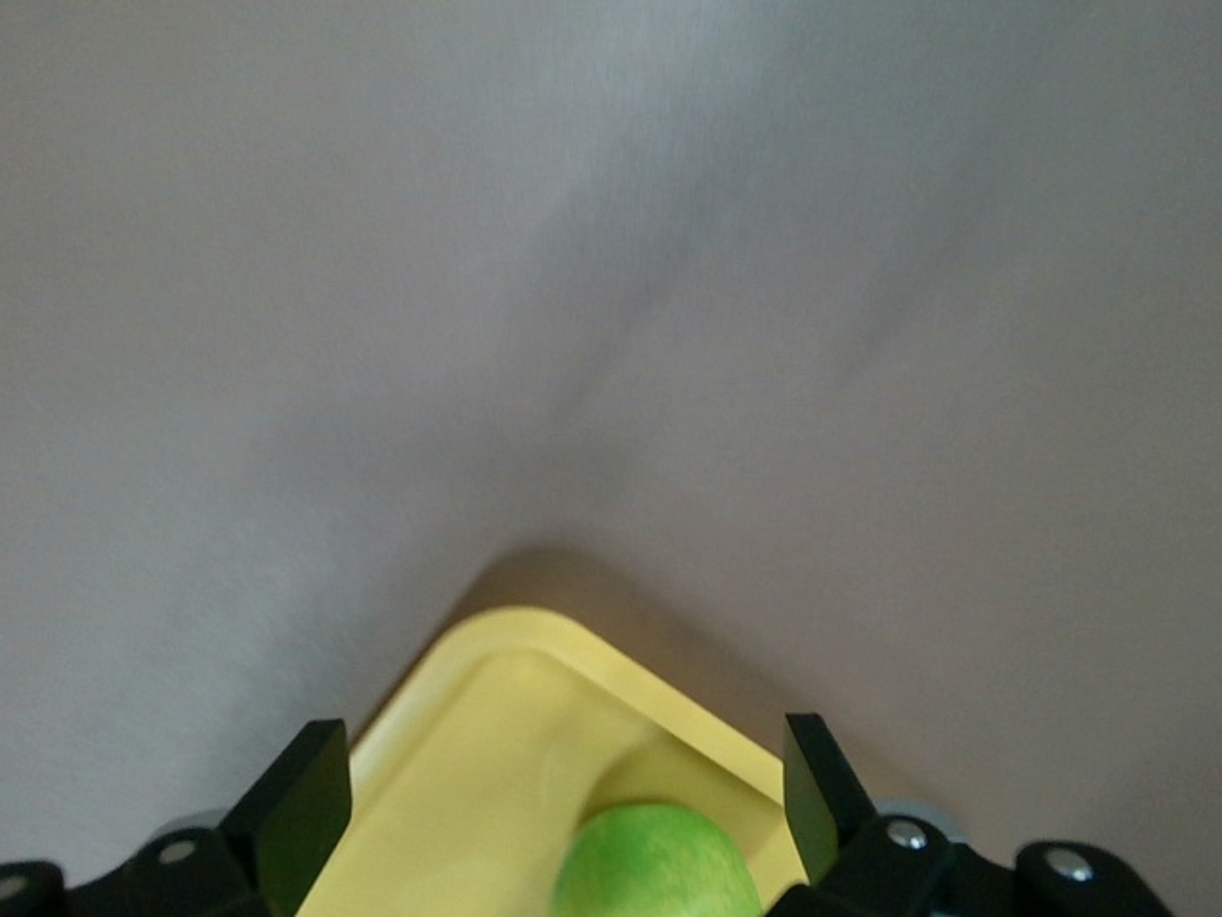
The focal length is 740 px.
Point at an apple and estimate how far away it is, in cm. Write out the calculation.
Position in the image: (642, 858)
Endpoints: (566, 859), (743, 859)
Span in pixels = 743 - 566 = 177 px
Real span ≈ 6.6 cm
Distance = focal length * real span / span in pixels = 740 * 6.6 / 177 = 27.6 cm
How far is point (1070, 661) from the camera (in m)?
0.320
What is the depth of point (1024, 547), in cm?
30.5
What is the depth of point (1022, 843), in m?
0.338
